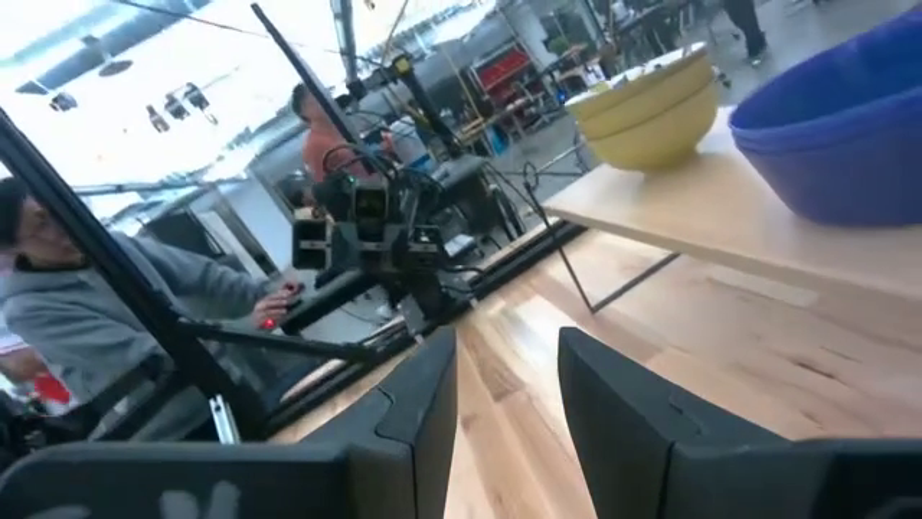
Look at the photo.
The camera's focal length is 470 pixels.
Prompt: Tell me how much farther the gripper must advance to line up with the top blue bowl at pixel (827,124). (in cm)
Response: 9.3

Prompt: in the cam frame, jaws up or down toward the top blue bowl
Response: up

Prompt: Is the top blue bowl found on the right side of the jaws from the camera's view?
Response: Yep.

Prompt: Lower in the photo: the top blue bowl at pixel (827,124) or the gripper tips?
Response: The gripper tips.

